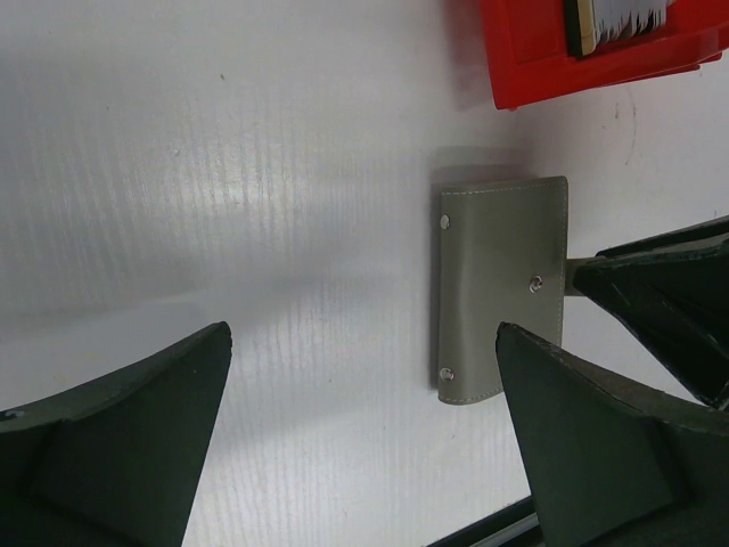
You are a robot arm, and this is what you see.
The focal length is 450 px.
Prompt: The holder at column 501, row 291 — how far ahead of the fingertips along the approach axis? [mm] Reply in plain English.
Response: Projected onto the approach axis, the distance from the fingertips to the holder at column 501, row 291 comes to 48 mm.

Prompt: How far the fingers are from the bin at column 535, row 63? [mm] Reply in plain English.
Response: Measured at the fingertips, my distance to the bin at column 535, row 63 is 117 mm.

Prompt: to reach the holder at column 501, row 291 do the jaws go right? (Y/N)
Response: Y

